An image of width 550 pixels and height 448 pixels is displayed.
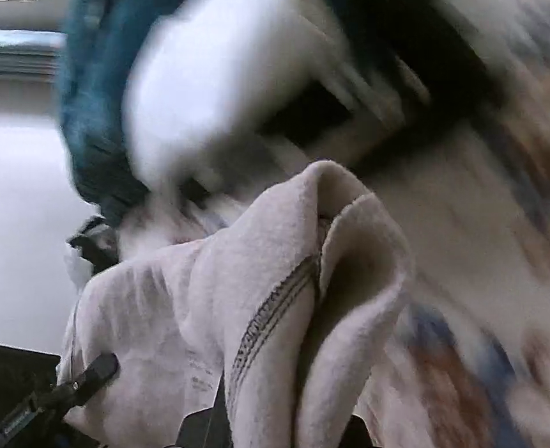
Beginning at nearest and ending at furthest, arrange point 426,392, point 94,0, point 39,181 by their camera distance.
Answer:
point 426,392
point 94,0
point 39,181

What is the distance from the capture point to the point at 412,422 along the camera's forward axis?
29.3 centimetres

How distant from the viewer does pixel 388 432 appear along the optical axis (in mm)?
312

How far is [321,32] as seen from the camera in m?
0.21

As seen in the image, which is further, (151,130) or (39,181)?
(39,181)

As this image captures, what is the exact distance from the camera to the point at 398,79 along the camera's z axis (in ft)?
0.76

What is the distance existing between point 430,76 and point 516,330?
208 millimetres

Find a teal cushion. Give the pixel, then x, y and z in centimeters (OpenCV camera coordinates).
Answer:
(122, 37), at (-25.4, -32.5, 58.2)

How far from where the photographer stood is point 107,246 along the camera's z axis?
68.73 inches

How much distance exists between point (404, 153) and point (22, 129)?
2.31 meters

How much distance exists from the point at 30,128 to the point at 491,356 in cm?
243.7

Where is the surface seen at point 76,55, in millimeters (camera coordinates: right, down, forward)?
(-414, -372, 708)

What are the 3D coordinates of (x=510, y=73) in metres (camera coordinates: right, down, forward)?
(0.184, -0.126, 0.257)

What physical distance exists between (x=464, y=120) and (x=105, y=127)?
1.788ft

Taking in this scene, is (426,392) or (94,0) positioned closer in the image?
(426,392)

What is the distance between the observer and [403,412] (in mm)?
302

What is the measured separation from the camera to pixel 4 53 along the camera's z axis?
1596mm

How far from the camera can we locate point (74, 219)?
2018 mm
